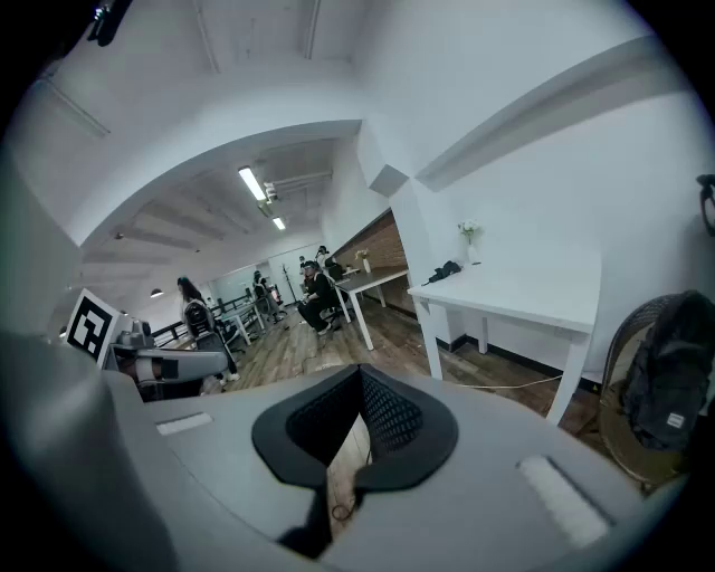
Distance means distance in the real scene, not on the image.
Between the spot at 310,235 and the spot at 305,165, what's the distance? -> roughly 257 centimetres
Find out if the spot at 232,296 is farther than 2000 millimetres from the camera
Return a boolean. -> true
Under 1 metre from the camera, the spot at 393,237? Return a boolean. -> false
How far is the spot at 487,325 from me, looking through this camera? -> roughly 110 centimetres
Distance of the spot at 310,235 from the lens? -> roughly 526 centimetres
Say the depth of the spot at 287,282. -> roughly 510 centimetres
